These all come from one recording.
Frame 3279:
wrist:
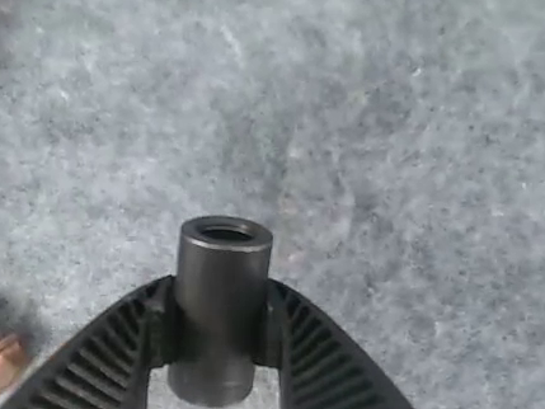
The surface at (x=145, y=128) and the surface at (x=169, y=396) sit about 3.0 in from each other.
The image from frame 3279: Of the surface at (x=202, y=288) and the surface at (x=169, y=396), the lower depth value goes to the surface at (x=202, y=288).
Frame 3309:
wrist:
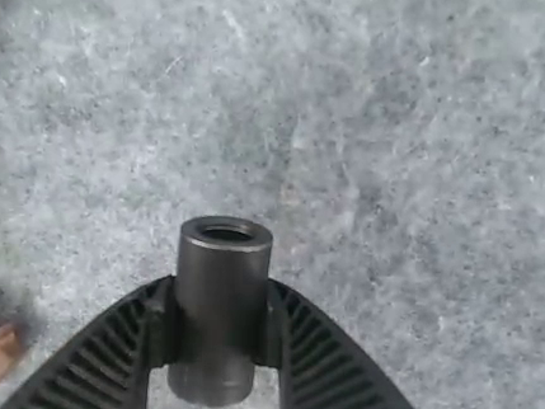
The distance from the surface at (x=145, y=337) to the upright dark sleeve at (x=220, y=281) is 0.7 in.
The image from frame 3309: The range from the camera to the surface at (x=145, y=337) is 4.4 in.
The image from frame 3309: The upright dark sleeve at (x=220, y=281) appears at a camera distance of 4.6 in.
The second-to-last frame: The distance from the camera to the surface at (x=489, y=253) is 6.2 in.
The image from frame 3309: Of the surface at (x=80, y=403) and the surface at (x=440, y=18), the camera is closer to the surface at (x=80, y=403).
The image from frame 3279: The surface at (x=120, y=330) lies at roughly 4.4 in from the camera.
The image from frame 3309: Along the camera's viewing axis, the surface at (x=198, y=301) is 4.6 in out.
